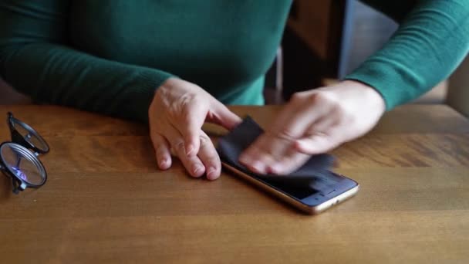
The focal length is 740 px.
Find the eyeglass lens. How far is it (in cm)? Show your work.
Location: (29, 137)
Endpoints: (13, 123), (45, 148)
Size in pixels = sqrt((45 - 13)^2 + (148 - 123)^2) = 41 px
Actual size: about 4.5 cm
Depth = focal length * actual size / size in pixels = 740 * 4.5 / 41 = 81.2 cm
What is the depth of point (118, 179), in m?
0.753
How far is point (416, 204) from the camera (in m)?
0.717
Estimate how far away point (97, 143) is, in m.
0.835
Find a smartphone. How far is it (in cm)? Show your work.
Location: (305, 193)
Endpoints: (224, 167), (353, 194)
Size in pixels = sqrt((353 - 224)^2 + (194 - 167)^2) = 132 px
Actual size: about 13.0 cm
Depth = focal length * actual size / size in pixels = 740 * 13.0 / 132 = 72.9 cm
